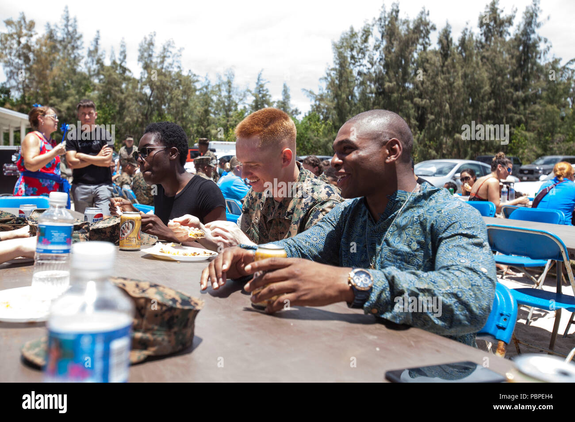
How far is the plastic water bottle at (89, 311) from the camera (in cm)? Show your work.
Edge pixels: (93, 241), (87, 382)
Actual span ≈ 24.3 cm
Apparent span = √((93 − 87)² + (382 − 241)²) = 141 px
Focal length ≈ 440 px
Distance = focal length × actual span ÷ apparent span = 440 × 24.3 ÷ 141 = 75.8 cm
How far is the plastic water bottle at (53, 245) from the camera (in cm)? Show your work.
Edge pixels: (59, 192), (49, 298)
Actual span ≈ 38.2 cm
Apparent span = √((59 − 49)² + (298 − 192)²) = 106 px
Distance = focal length × actual span ÷ apparent span = 440 × 38.2 ÷ 106 = 158.6 cm
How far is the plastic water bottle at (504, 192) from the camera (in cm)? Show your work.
Edge pixels: (504, 183), (504, 202)
Actual span ≈ 33.9 cm
Apparent span = 202 − 183 = 19 px
Distance = focal length × actual span ÷ apparent span = 440 × 33.9 ÷ 19 = 785.1 cm
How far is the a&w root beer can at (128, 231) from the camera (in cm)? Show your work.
Edge pixels: (130, 211), (130, 250)
Actual span ≈ 22.6 cm
Apparent span = 250 − 211 = 39 px
Distance = focal length × actual span ÷ apparent span = 440 × 22.6 ÷ 39 = 255.0 cm
